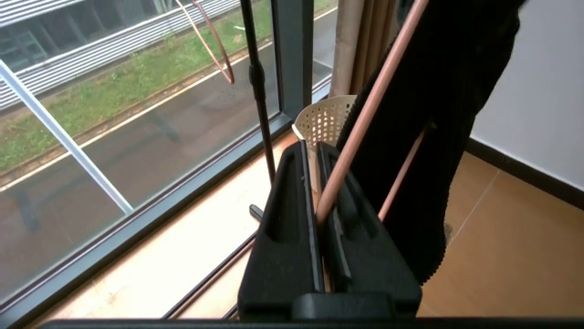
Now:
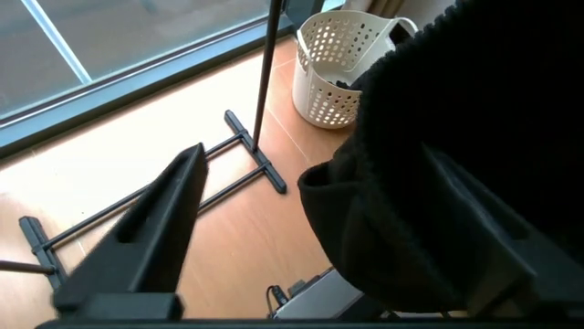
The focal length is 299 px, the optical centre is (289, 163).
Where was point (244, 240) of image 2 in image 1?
hidden
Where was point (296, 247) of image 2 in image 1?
hidden
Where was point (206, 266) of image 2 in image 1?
out of view
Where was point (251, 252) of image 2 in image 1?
out of view
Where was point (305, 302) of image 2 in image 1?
out of view
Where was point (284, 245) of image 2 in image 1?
hidden
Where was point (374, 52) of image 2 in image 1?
hidden
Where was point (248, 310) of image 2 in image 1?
out of view
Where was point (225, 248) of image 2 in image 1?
out of view
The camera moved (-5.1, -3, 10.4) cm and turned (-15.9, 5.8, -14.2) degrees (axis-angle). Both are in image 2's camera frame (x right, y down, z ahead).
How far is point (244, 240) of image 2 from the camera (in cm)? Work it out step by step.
Same point in image 1: hidden, so can't triangulate
Depth: about 102.3 cm
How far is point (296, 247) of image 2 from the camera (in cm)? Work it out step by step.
Same point in image 1: hidden, so can't triangulate
Depth: about 103.8 cm
